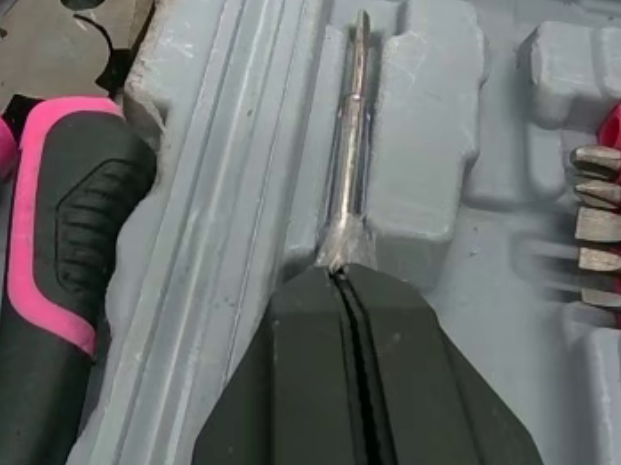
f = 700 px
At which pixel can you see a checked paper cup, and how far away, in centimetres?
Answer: No checked paper cup in view
